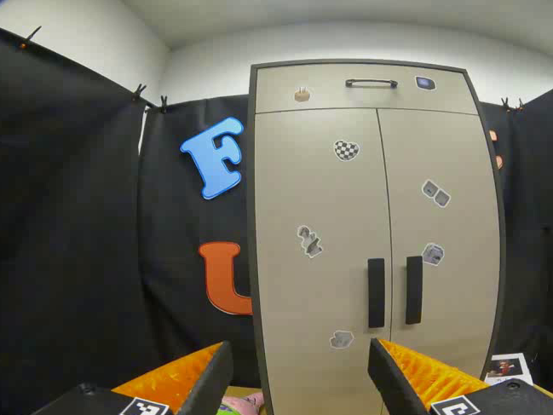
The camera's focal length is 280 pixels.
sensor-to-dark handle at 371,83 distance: 50.7cm
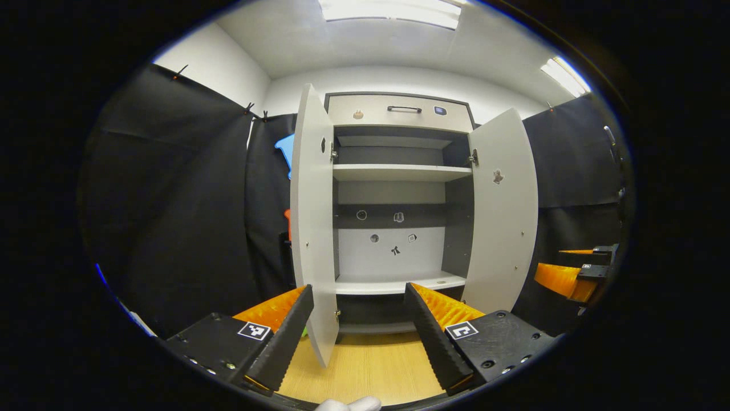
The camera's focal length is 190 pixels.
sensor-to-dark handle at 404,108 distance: 47.5cm
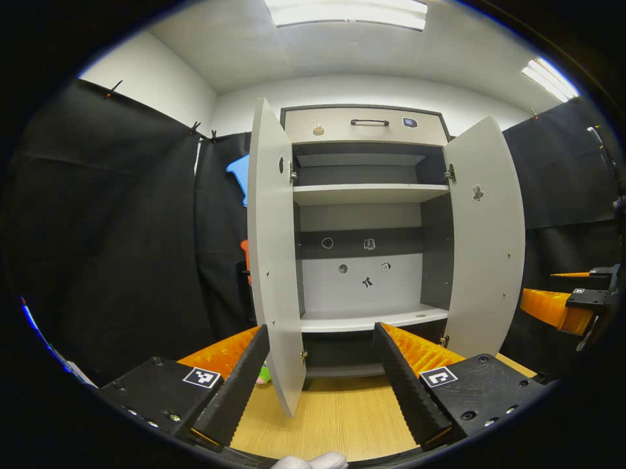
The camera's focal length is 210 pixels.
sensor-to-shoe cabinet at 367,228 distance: 73.4cm
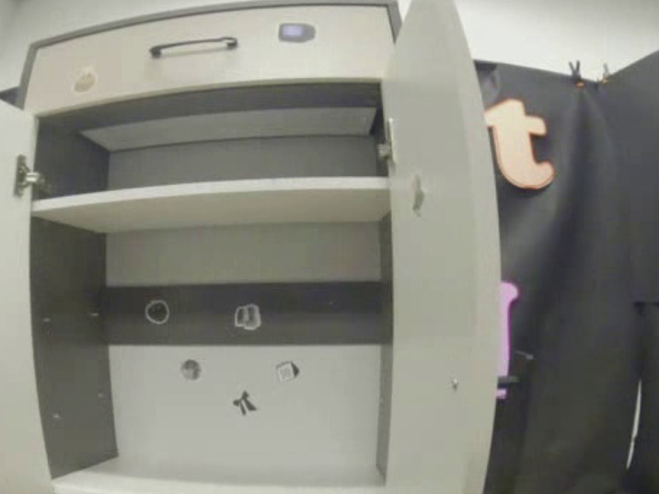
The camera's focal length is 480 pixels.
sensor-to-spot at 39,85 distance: 54.7cm
